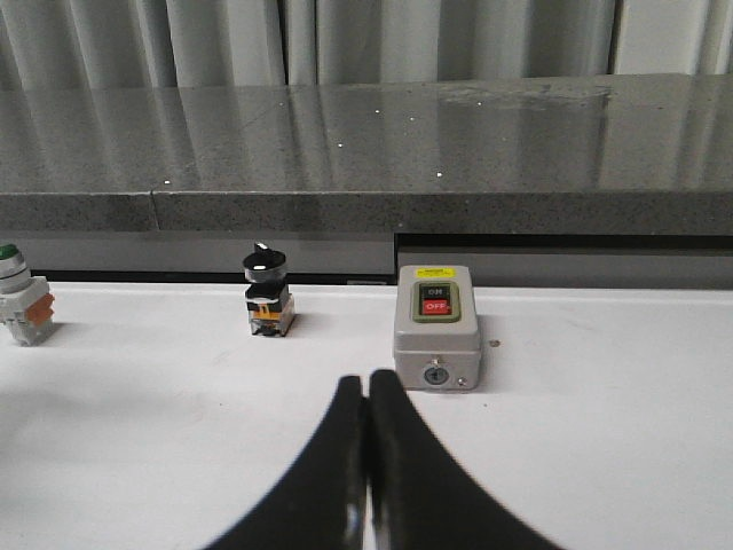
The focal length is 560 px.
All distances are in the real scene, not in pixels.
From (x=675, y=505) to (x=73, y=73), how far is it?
1264mm

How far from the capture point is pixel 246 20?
1.031 meters

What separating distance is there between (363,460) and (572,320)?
42.9cm

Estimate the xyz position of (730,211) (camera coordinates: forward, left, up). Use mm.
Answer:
(465, -300, 41)

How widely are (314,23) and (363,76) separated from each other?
0.446 ft

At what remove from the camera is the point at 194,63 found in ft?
3.593

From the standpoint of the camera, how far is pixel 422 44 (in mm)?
1040

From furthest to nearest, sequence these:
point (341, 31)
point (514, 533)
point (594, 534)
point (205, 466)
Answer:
1. point (341, 31)
2. point (205, 466)
3. point (594, 534)
4. point (514, 533)

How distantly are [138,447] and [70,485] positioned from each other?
0.042 m

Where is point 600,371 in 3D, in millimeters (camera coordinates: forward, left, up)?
(410, -172, -79)

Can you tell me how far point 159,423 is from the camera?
1.253ft

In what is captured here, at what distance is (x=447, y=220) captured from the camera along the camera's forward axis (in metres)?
0.499

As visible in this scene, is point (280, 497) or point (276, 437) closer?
point (280, 497)

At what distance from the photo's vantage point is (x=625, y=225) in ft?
1.576

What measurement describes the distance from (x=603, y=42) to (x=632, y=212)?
0.678 meters

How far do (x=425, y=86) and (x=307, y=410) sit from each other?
0.764 meters

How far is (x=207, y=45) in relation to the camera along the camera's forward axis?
109.0 centimetres

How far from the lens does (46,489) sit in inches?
13.13

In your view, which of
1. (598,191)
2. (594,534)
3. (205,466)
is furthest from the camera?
(598,191)

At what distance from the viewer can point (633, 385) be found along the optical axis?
0.396 meters

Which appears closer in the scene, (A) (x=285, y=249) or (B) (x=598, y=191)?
(B) (x=598, y=191)

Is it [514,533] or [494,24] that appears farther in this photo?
[494,24]

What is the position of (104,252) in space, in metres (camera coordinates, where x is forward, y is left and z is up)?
(0.562, 0.256, 0.009)
